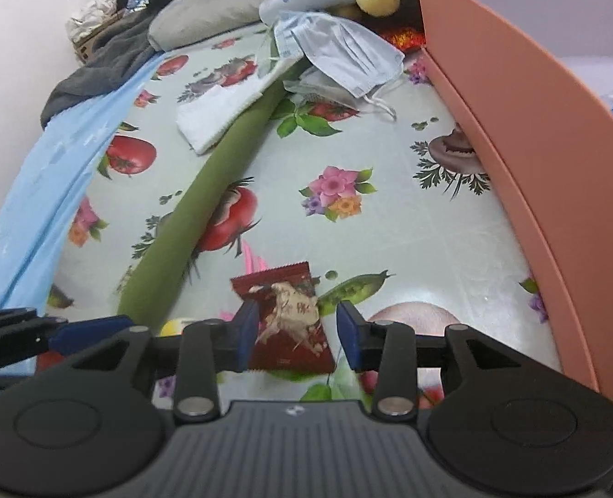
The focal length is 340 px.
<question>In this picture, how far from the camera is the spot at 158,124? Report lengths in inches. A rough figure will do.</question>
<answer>About 16 in from the camera.</answer>
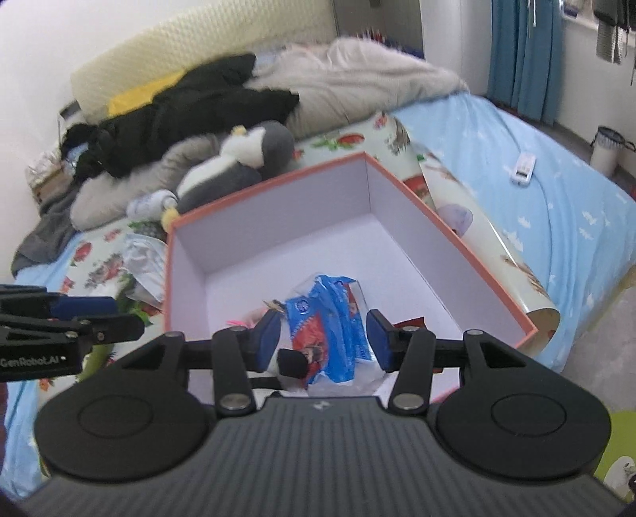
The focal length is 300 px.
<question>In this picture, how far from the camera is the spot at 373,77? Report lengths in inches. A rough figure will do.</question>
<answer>About 32 in from the camera.</answer>
